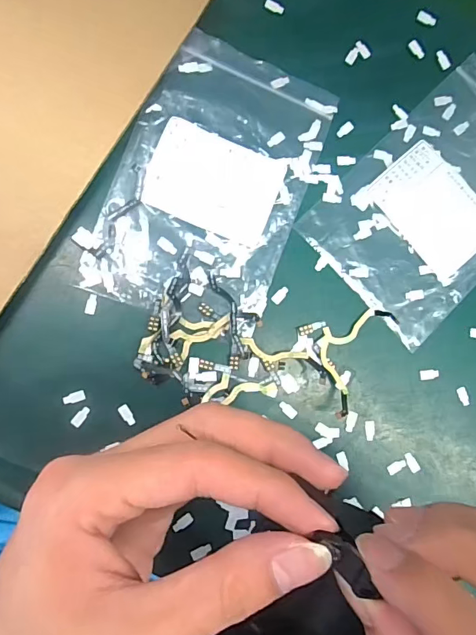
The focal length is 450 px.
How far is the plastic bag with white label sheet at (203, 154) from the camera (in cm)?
24.9
